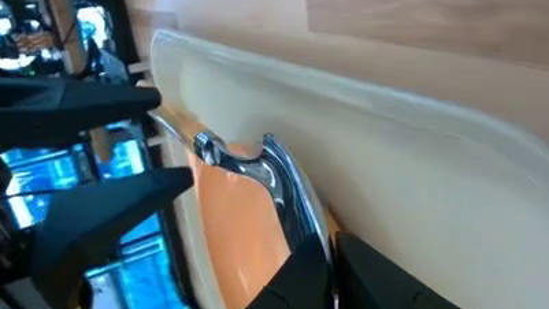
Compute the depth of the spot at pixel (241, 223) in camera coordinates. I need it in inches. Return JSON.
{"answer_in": 14.4}
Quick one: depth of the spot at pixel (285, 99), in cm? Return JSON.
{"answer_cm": 26.9}
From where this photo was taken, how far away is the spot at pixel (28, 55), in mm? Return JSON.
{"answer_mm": 2342}
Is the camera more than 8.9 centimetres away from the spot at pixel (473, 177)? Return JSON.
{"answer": true}
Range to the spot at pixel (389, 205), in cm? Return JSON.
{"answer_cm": 20.6}
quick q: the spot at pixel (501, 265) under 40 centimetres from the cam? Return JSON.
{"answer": true}
